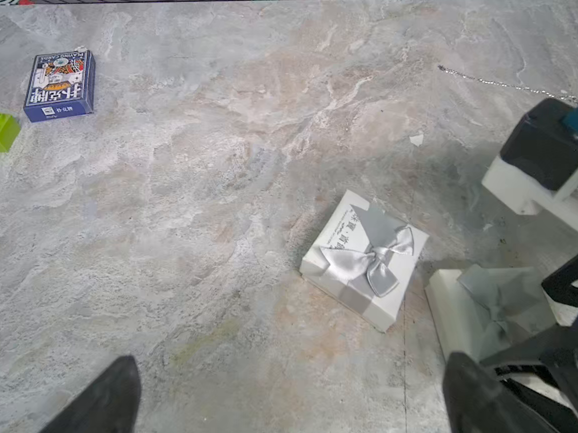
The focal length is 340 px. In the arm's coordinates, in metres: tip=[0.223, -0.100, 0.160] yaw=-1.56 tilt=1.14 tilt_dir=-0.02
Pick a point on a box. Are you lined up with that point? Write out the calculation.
Box: pixel (61, 75)
Where the gripper would land if lowered straight down: (273, 418)
Error right in the picture ≈ -0.243 m
Error up in the picture ≈ 0.294 m
Picture right, in the arm's axes = (cos(yaw), sin(yaw)) = (cos(-1.56), sin(-1.56)) = (0.011, -1.000)
Picture up, in the arm's axes = (-sin(yaw), cos(yaw)) = (1.000, 0.011)
Move = error right × picture right + error up × picture up = -0.243 × (0.011, -1.000) + 0.294 × (1.000, 0.011) = (0.291, 0.246) m
Target = tip + move = (0.223, -0.100) + (0.291, 0.246) = (0.514, 0.146) m
Length of the move = √(0.291² + 0.246²) = 0.381 m
Lined up (within 0.02 m)? 0.381 ≥ 0.02, so no
